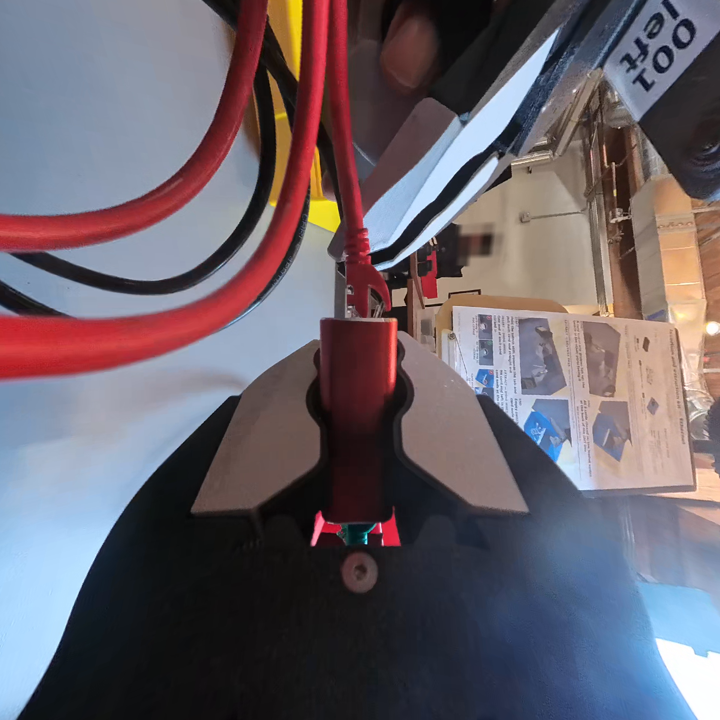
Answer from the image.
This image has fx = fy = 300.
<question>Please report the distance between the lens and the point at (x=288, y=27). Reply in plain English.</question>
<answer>21.9 cm.</answer>
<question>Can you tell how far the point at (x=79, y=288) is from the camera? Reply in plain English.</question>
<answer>13.0 cm, roughly.</answer>
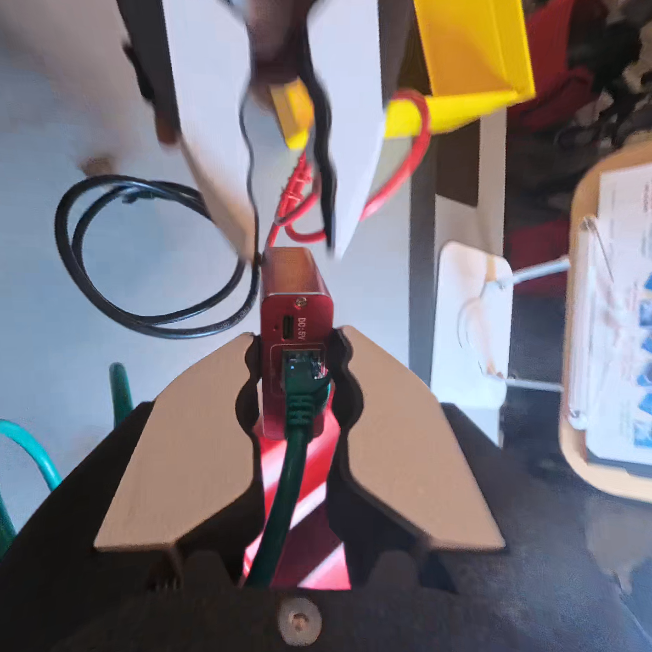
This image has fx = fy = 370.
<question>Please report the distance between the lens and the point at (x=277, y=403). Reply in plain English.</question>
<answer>12.8 cm.</answer>
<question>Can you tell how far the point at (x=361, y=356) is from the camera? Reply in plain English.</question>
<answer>11.3 cm, roughly.</answer>
